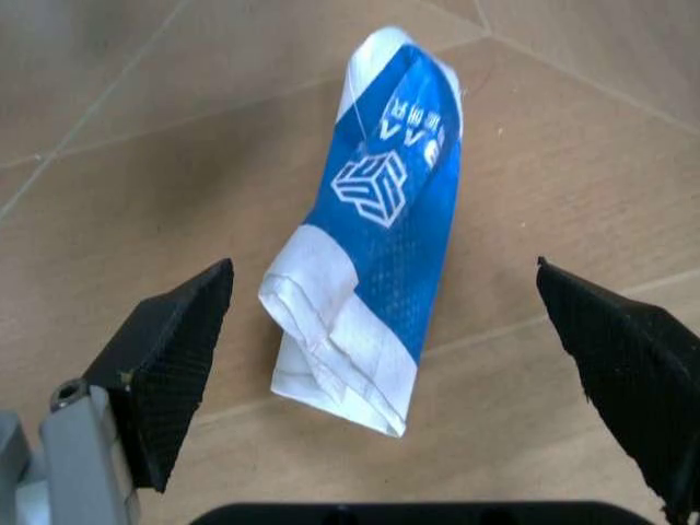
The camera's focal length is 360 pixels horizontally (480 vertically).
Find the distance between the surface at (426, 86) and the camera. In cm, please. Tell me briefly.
Around 14.7 cm.
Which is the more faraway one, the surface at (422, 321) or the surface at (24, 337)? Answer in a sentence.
The farther one is the surface at (24, 337).
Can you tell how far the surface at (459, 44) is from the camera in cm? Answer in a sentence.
I'd estimate 23.3 cm.
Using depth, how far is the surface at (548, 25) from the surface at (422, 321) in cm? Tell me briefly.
About 18.9 cm apart.
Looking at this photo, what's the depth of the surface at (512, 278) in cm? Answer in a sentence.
It's about 17.9 cm away.
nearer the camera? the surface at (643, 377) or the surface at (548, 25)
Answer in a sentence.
It's the surface at (643, 377).
